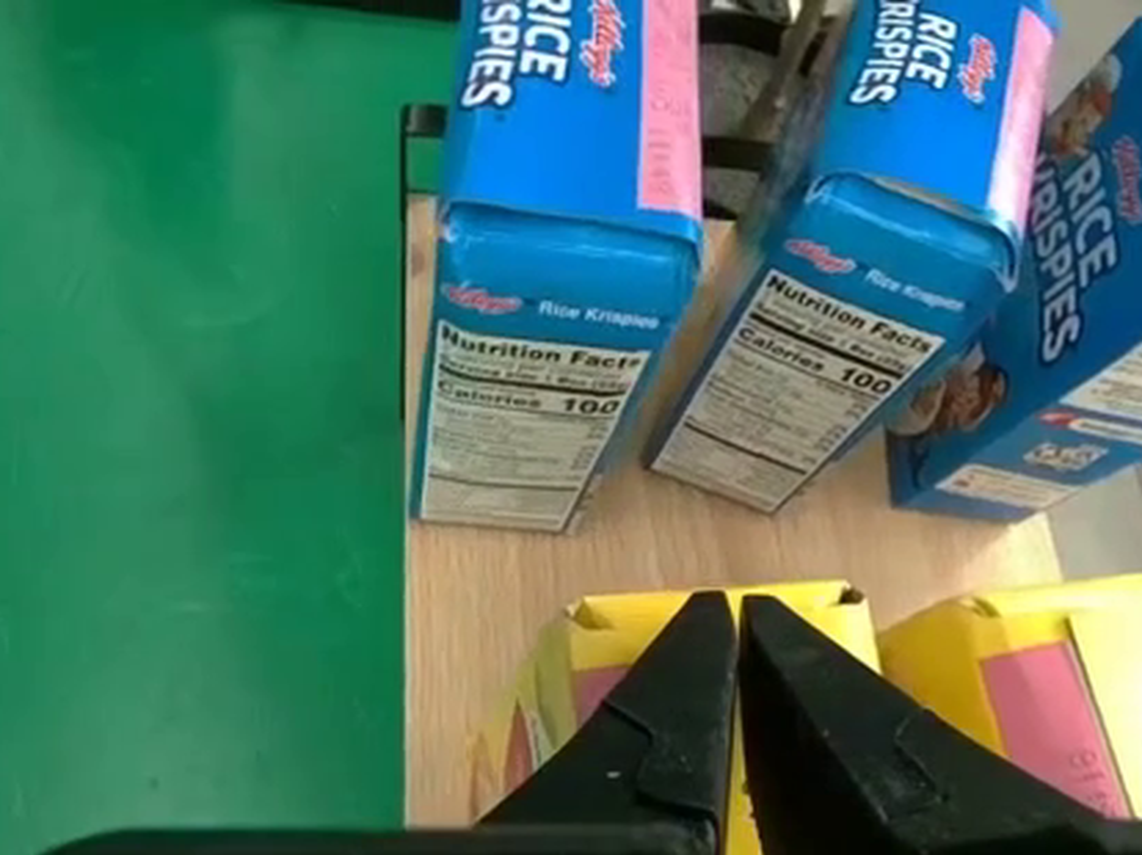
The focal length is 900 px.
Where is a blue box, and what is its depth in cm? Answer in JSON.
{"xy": [569, 205], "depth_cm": 13.0}
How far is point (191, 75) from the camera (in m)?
0.438
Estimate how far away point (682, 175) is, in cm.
13.7
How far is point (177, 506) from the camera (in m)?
0.360
